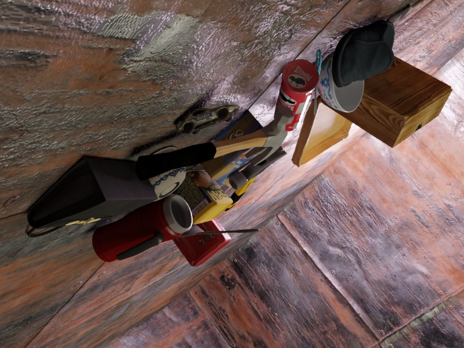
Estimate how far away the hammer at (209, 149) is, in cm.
94.0
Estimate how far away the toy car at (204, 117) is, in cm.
86.9
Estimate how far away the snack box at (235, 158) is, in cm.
116.0
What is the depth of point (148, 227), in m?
0.973
